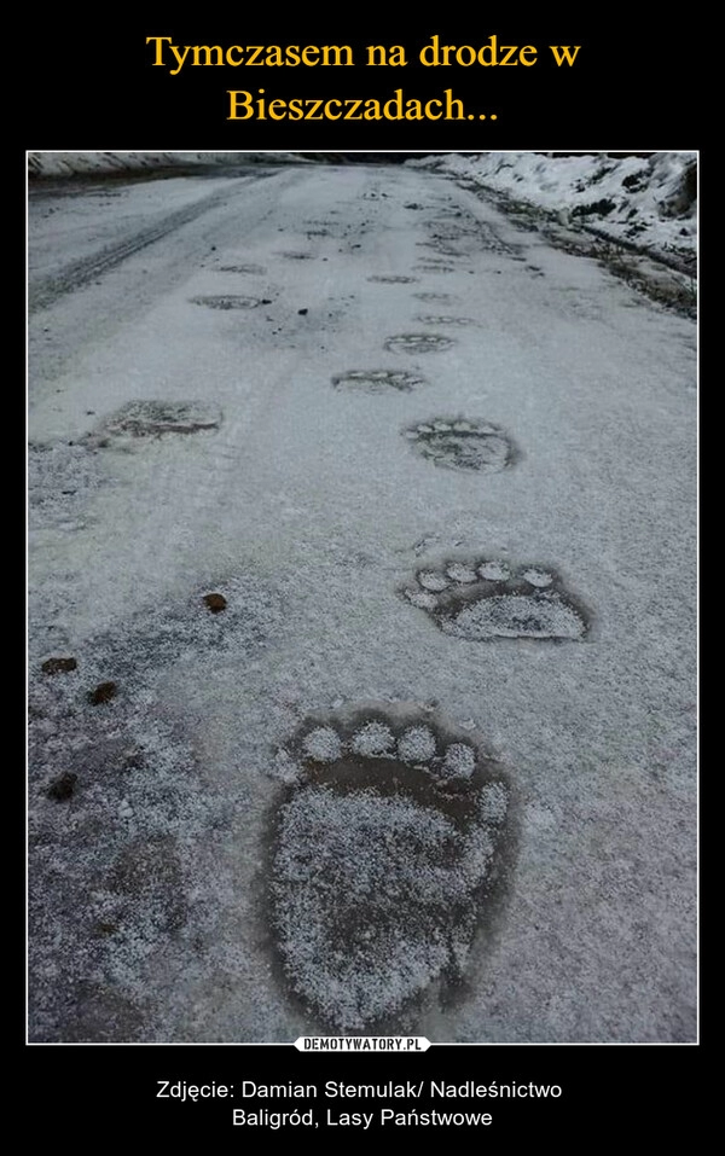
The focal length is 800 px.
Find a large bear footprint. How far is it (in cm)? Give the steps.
Position in the image: (382, 861)
Endpoints: (348, 1030), (409, 709)
Apparent size = sqrt((409 - 348)**2 + (1030 - 709)**2) = 327 px
True size ~ 22.0 cm
Distance = focal length * true size / apparent size = 800 * 22.0 / 327 = 53.8 cm
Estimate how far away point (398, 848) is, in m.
0.544
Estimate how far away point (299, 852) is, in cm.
53.9
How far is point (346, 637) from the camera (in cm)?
70.8
